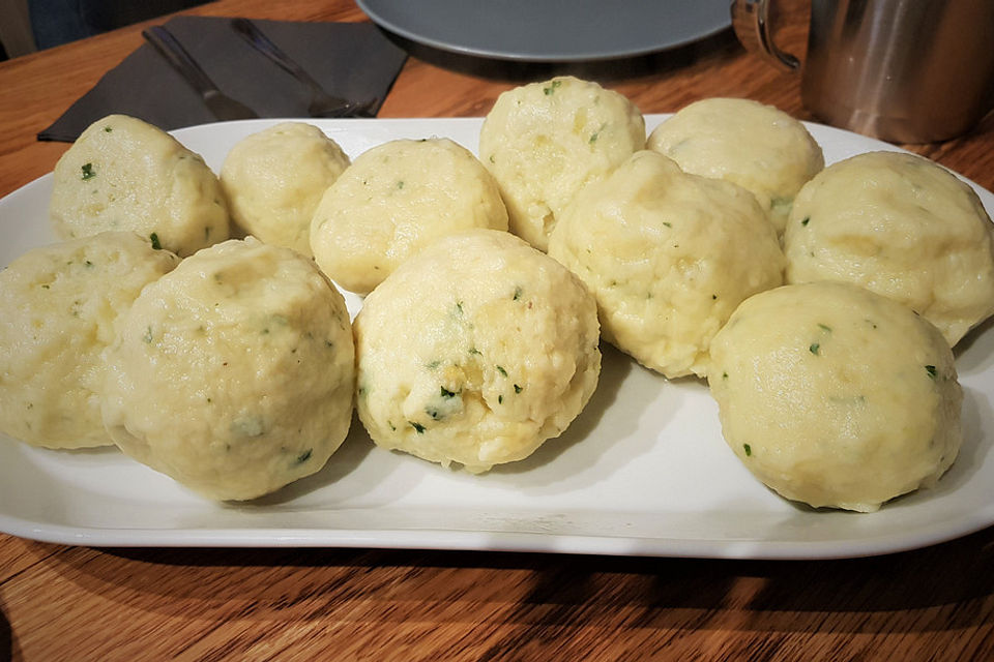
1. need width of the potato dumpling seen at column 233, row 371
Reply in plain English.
Looks like 0.078 m.
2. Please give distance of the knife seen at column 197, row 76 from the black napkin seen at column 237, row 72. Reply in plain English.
About 0.022 m, straight-line.
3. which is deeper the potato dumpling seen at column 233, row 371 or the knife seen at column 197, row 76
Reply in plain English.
The knife lies farther out.
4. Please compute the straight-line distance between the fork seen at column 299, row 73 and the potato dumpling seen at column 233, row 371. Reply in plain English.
Around 0.266 m.
